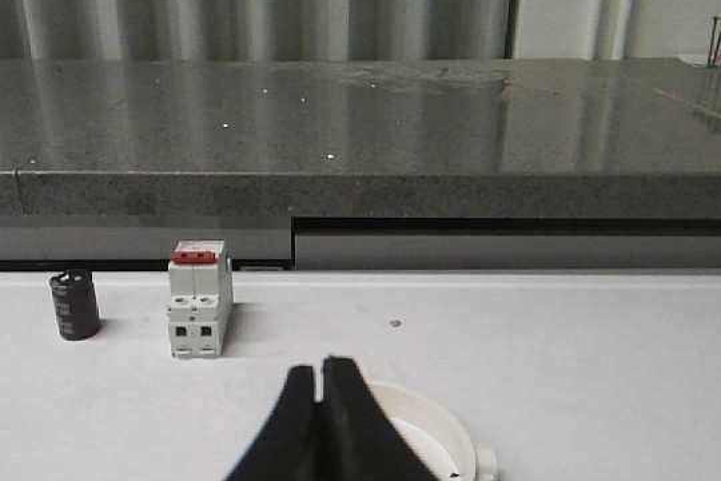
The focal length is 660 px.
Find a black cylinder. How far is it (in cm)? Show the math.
Position in the image: (72, 287)
Edges: (69, 270), (81, 338)
Size in the image = sqrt((81 - 69)**2 + (338 - 270)**2) = 69 px
Physical size ~ 5.2 cm
Distance = focal length * physical size / size in the image = 660 * 5.2 / 69 = 49.7 cm
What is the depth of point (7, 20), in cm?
110.2
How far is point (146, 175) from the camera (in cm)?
54.3
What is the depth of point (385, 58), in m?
1.109
